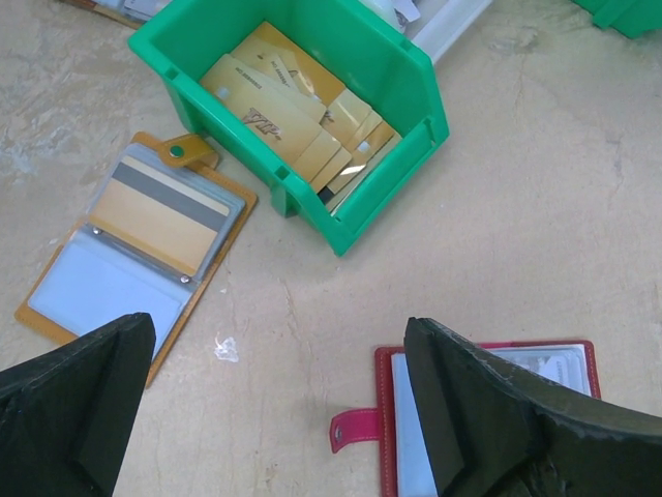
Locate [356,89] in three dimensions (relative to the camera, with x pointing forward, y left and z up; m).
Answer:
(0.339, -0.019, 0.120)

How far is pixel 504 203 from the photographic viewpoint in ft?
1.15

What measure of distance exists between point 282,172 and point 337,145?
3.19 inches

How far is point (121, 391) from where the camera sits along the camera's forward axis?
0.12 m

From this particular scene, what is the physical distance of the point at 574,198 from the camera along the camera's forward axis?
0.36m

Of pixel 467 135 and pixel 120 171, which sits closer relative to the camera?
pixel 120 171

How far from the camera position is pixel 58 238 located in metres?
0.30

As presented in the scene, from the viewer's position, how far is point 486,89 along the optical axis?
0.37m

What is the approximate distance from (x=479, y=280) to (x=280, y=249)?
148mm

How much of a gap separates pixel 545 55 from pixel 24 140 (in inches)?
16.47

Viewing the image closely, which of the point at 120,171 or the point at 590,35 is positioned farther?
the point at 590,35

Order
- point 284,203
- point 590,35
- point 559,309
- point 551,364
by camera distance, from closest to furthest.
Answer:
point 284,203 < point 551,364 < point 559,309 < point 590,35

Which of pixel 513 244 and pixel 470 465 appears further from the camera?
pixel 513 244

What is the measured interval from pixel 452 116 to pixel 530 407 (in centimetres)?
31.7

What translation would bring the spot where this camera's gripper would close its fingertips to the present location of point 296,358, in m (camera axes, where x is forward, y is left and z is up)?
(0.162, 0.007, -0.051)

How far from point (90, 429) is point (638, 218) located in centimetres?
40.0

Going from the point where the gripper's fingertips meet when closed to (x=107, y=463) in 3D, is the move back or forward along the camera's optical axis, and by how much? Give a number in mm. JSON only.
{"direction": "back", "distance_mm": 39}

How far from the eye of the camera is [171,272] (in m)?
0.30

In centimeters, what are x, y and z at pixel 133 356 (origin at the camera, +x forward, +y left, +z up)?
(12.7, 5.8, -3.2)

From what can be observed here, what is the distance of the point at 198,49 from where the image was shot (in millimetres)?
299

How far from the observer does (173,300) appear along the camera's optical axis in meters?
0.30

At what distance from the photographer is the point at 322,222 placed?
0.27m

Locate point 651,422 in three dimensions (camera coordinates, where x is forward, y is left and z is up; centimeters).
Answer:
(6.8, -4.7, -2.6)

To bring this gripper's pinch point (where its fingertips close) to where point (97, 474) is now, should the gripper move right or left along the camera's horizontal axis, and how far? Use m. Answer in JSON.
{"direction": "left", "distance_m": 0.039}

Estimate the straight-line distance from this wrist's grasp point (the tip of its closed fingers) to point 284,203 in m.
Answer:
0.15

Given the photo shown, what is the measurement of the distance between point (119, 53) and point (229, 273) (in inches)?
7.65

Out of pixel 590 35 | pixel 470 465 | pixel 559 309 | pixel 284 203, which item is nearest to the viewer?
pixel 470 465
